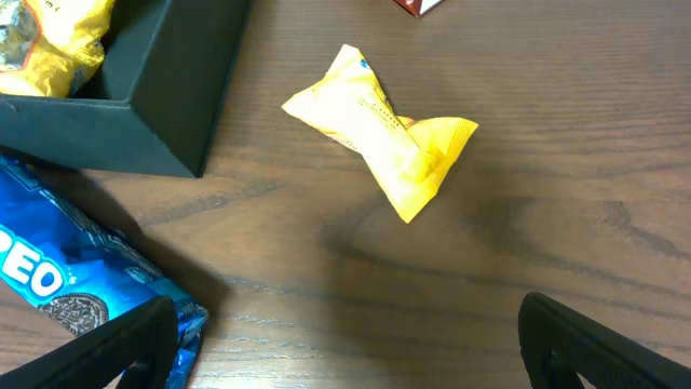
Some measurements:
[request] Making a two-panel strip of the blue Oreo packet seen at (70,266) and the yellow wrapper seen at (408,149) arranged as they are in the photo, which panel goes on the left, the blue Oreo packet seen at (70,266) or the yellow wrapper?
[reply] the blue Oreo packet
[request] Would the left-right distance between the blue Oreo packet seen at (70,266) and the yellow wrapper start shrinking if the blue Oreo packet seen at (70,266) rolled toward the right of the picture?
[reply] yes
[request] Rejecting the object shown higher in the frame, which of the yellow wrapper or the blue Oreo packet seen at (70,266) would be chosen?
[reply] the blue Oreo packet
[request] With scissors working up from the picture's bottom, which of the blue Oreo packet seen at (70,266) or the yellow wrapper do they reach first?
[reply] the blue Oreo packet
